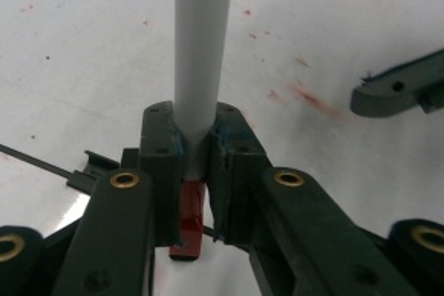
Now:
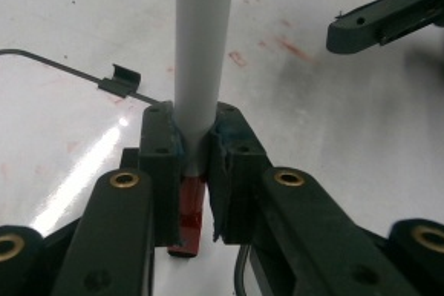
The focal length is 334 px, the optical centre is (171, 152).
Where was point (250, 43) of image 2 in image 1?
[258, 96]
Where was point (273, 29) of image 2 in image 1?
[286, 73]
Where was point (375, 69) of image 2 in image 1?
[417, 119]
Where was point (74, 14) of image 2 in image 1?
[47, 75]
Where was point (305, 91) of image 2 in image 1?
[328, 161]
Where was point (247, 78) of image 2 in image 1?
hidden
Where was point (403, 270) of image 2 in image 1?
on the gripper
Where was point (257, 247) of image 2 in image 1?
on the gripper
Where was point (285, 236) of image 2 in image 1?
on the gripper
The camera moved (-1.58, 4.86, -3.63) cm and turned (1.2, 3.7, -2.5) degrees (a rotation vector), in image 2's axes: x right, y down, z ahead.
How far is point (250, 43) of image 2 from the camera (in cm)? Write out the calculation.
Same point in image 1: (258, 96)
Lens distortion: small
With the camera's turn undone = (258, 96) rotated by (-1.2, -3.7, 2.5) degrees = (237, 107)
Parallax in y = 107 - 43 = 64 px
Pixels from centre = 107 - 152 = -45 px
Depth = (focal length · move down - pixels from centre · move ahead) / parallax = (334 · 4.86 - (-45) · (-3.63)) / 64 = (1623.24 - 163.35) / 64 = 1459.89 / 64 = 22.8 cm
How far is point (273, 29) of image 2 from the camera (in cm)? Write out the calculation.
Same point in image 1: (286, 73)
Lens distortion: small
With the camera's turn undone = (286, 73) rotated by (-1.2, -3.7, 2.5) degrees = (265, 86)
Parallax in y = 86 - 29 = 57 px
Pixels from centre = 86 - 152 = -66 px
Depth = (focal length · move down - pixels from centre · move ahead) / parallax = (334 · 4.86 - (-66) · (-3.63)) / 57 = (1623.24 - 239.58) / 57 = 1383.66 / 57 = 24.3 cm
